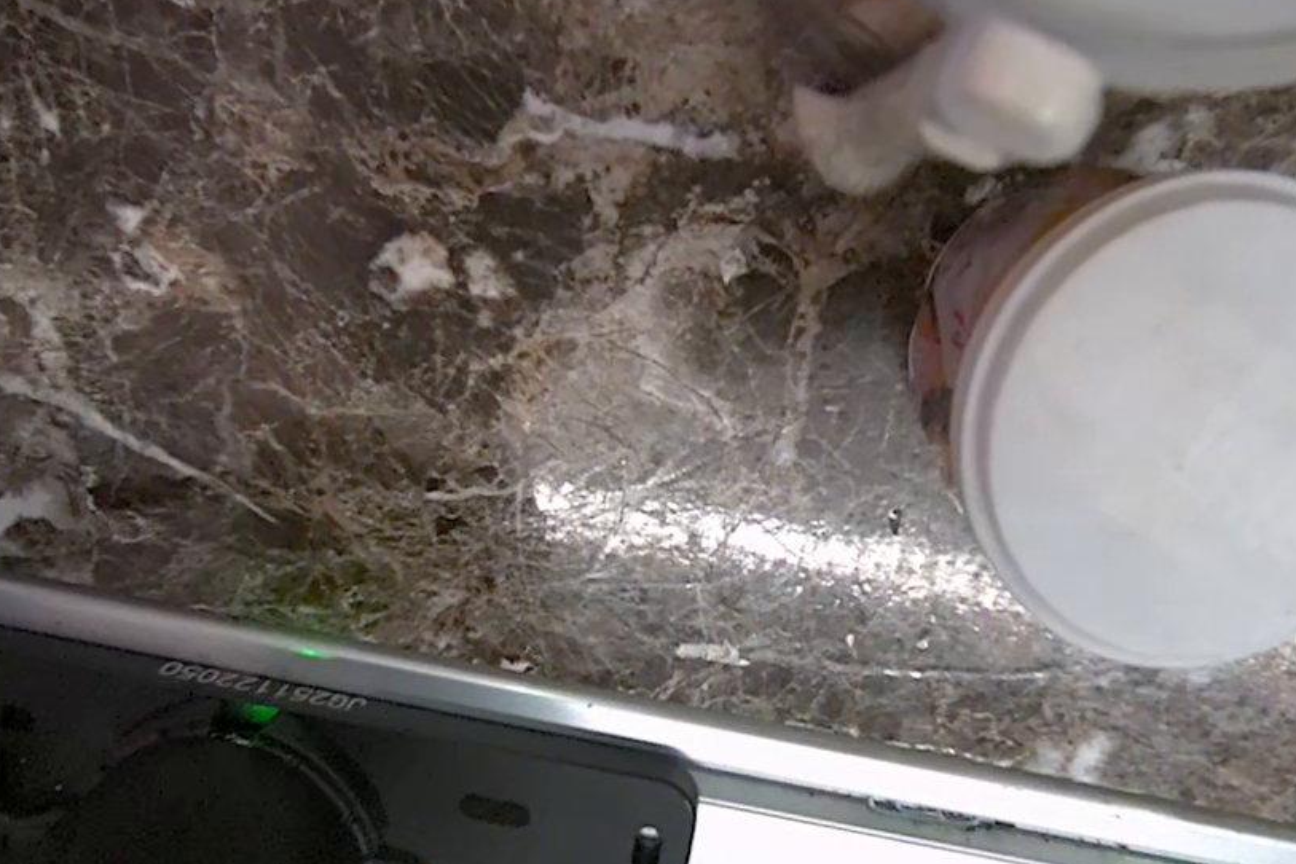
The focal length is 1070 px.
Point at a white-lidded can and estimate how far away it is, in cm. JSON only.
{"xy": [1172, 341], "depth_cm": 14.4}
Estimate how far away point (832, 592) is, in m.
0.233
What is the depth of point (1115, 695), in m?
0.240
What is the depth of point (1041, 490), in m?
0.150
